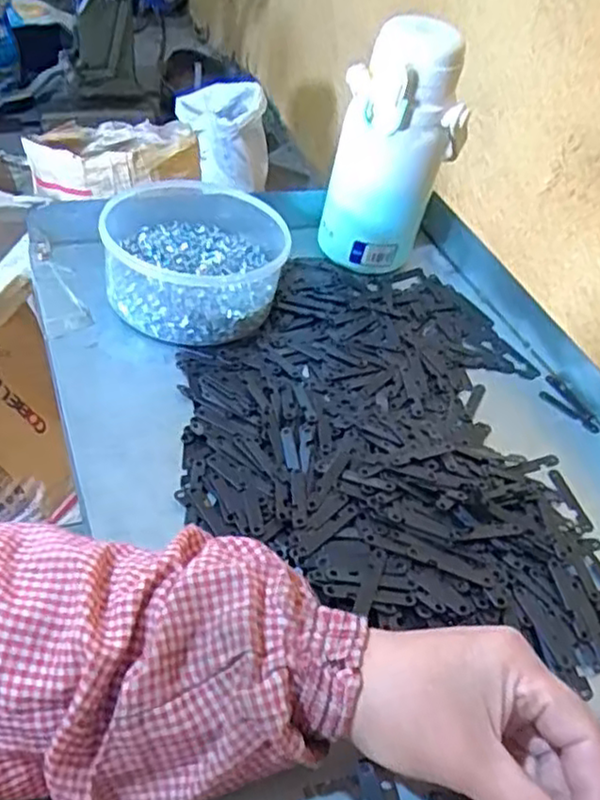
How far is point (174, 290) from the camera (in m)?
0.55
